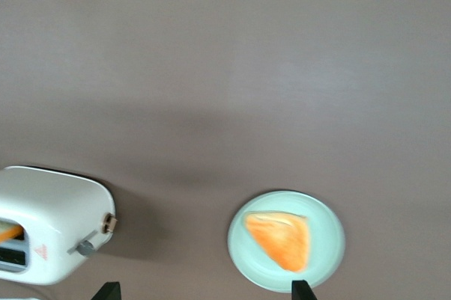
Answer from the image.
The hand is nearer to either the plate located at [243, 253] or the toaster located at [49, 216], and that one is the toaster.
